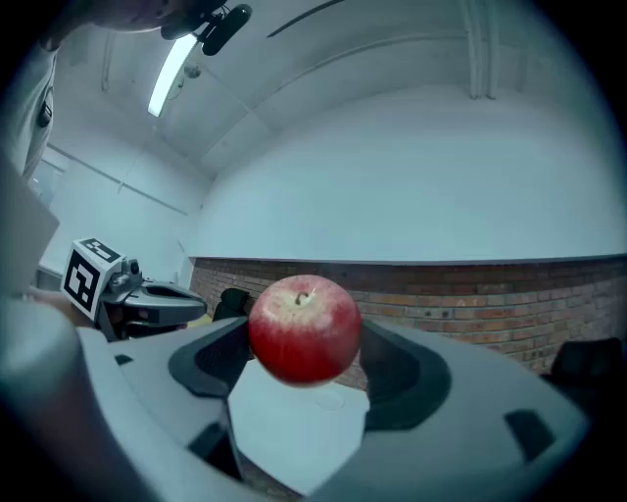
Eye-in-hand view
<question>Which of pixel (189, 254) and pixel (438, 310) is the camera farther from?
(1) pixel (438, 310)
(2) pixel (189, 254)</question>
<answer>2</answer>
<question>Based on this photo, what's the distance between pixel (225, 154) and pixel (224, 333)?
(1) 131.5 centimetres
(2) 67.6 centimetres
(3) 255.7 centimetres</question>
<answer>3</answer>
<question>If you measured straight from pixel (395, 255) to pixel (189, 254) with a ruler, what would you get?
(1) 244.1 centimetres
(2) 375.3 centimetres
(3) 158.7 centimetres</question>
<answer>1</answer>
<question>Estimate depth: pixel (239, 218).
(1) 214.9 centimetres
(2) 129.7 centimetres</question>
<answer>2</answer>
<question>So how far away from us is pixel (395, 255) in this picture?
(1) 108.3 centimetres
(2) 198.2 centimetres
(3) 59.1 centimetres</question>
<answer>3</answer>
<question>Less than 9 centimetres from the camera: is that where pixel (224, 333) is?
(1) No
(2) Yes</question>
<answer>2</answer>
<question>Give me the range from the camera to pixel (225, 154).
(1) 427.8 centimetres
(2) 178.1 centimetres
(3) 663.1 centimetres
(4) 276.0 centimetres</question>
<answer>2</answer>
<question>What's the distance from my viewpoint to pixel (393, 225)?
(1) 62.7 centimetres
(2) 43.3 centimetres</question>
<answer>1</answer>
